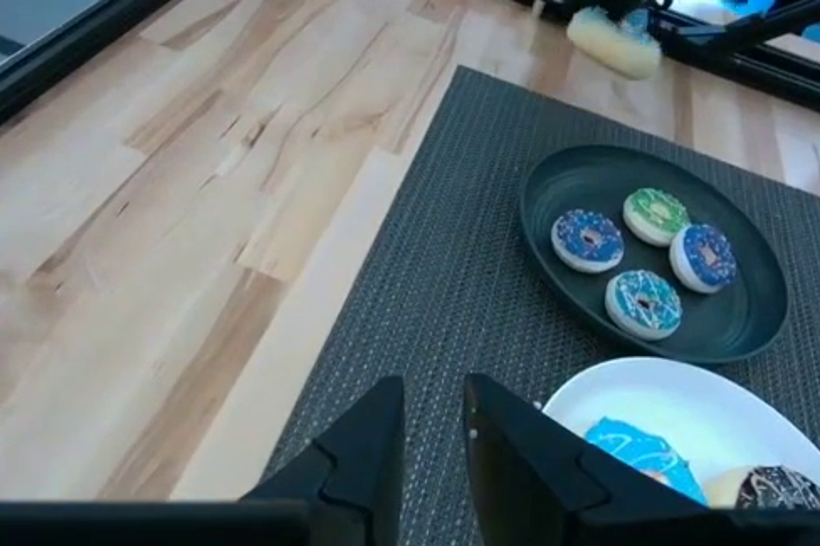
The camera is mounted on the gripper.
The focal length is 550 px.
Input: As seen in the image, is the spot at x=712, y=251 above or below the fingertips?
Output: In the image, the spot at x=712, y=251 is above the fingertips.
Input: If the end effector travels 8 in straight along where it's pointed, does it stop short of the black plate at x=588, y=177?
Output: Yes.
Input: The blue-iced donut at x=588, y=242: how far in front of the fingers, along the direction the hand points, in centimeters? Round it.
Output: Roughly 27 cm ahead of the tips.
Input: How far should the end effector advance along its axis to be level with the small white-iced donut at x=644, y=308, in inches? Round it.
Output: Around 9 in forward.
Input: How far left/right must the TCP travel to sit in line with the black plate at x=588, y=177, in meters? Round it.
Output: Roughly 0.14 m to the right for the black plate at x=588, y=177.
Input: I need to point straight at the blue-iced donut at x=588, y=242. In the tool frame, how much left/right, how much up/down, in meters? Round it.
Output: In the gripper frame, pointing the fingers straight at the blue-iced donut at x=588, y=242 calls for a shift of 0.12 m to the right and 0.03 m down.
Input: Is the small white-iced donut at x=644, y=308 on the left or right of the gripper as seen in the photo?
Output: Should be right.
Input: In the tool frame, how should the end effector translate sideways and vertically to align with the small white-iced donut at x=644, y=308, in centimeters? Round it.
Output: To line the gripper up with the small white-iced donut at x=644, y=308 in its own frame, it should move 15 cm to the right and 6 cm down.
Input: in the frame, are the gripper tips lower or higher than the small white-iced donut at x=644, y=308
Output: In the frame, the gripper tips appear lower than the small white-iced donut at x=644, y=308.
